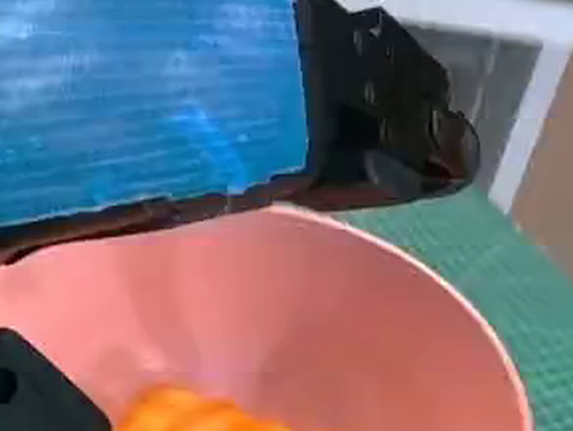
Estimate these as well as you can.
From the lens, pixel (311, 424) is about 33.1 cm away.
From the lens, pixel (159, 287) is about 33.2 cm away.
From the lens, pixel (496, 172) is about 134.8 cm away.
From the lens, pixel (378, 410) is about 31.8 cm away.
